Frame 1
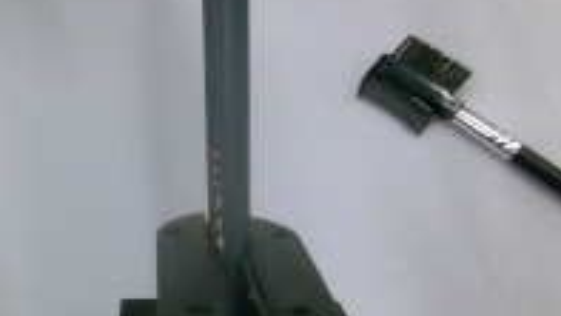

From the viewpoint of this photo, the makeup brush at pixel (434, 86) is 20.4 cm away.
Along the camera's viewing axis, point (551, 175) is 19.4 cm out.
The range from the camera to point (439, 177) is 19.8 cm.
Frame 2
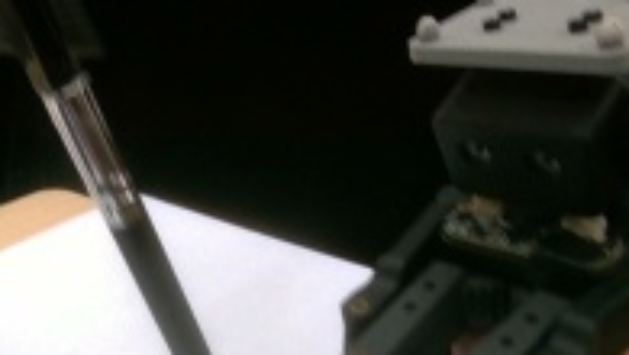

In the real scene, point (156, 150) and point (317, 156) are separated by 37.1 cm, point to point.
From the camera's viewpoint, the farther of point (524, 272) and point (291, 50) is point (291, 50).
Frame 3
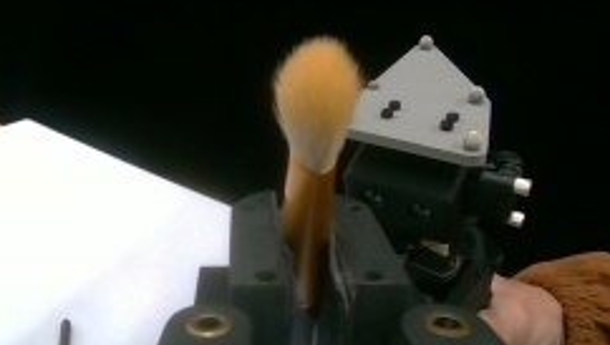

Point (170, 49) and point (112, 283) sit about 87.4 cm from each other.
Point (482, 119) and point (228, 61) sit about 98.5 cm from each other.
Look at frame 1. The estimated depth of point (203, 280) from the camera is 8.6 cm.
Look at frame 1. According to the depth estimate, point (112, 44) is 22.0 cm from the camera.
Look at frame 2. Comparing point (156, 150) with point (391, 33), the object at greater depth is point (156, 150).
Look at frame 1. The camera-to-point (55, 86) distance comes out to 21.4 cm.
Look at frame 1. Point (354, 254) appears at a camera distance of 18.9 cm.
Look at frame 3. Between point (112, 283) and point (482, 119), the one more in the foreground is point (482, 119).
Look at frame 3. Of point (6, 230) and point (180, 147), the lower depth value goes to point (6, 230).
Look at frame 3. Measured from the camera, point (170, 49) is 115.9 cm away.
